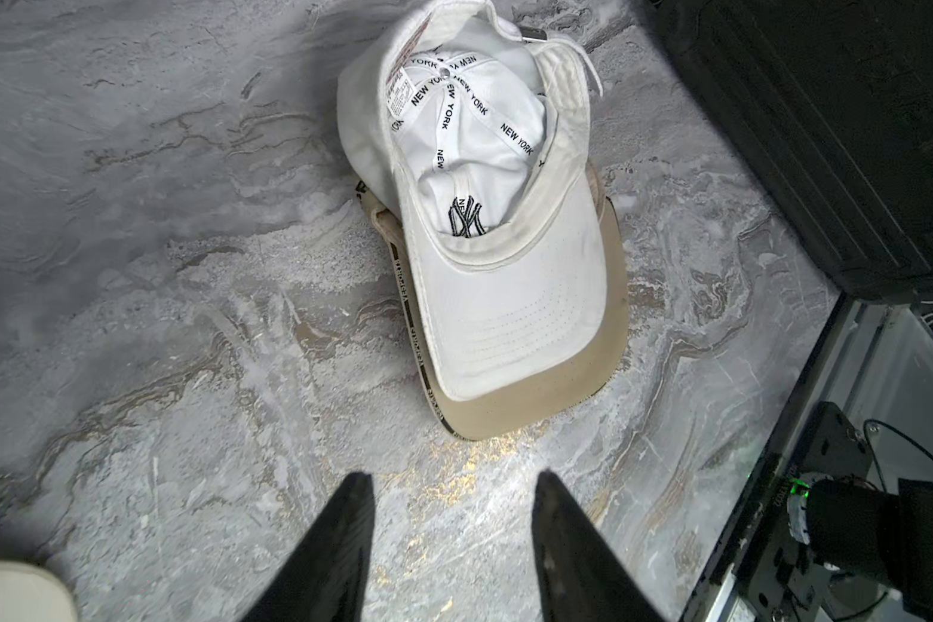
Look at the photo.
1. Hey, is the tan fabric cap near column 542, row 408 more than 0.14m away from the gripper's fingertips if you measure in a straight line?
yes
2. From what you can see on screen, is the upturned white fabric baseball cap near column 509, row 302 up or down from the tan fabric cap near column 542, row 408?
up
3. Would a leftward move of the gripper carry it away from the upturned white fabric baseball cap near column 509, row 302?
yes
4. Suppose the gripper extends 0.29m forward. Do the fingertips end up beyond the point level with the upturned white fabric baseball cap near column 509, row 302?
yes
